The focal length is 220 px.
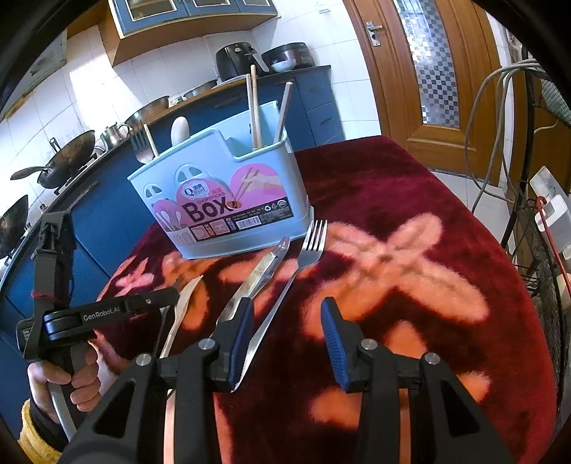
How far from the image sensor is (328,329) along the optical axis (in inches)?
3.87

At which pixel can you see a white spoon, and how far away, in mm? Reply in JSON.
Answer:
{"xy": [178, 130], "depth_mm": 214}

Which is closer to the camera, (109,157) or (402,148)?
(402,148)

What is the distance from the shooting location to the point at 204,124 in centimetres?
69.4

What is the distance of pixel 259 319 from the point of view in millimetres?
170

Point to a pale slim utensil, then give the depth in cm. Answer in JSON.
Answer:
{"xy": [182, 314], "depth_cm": 19.7}

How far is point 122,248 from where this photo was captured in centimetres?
58.3

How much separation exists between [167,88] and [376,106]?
1.326 m

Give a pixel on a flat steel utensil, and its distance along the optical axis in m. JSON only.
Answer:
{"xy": [264, 271], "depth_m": 0.208}

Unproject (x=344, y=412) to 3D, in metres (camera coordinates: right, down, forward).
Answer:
(0.034, 0.096, 0.097)

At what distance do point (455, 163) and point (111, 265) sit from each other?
186.7cm

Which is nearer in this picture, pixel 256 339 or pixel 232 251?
pixel 256 339

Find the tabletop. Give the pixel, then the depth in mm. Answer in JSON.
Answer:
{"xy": [410, 186], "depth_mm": 249}

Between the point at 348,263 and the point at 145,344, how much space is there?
0.739 feet

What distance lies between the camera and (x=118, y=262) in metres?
0.578

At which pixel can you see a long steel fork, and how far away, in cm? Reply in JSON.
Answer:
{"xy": [310, 246], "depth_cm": 21.9}

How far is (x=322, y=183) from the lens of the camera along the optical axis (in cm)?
31.7

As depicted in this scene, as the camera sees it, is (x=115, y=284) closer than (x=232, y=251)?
No

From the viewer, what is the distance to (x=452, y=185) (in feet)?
3.419

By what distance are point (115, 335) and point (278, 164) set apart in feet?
0.945

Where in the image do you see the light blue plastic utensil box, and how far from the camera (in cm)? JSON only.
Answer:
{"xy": [214, 171], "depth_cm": 19.1}

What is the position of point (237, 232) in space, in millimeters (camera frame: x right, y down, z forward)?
(-55, -17, 241)

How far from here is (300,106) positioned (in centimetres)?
104.5
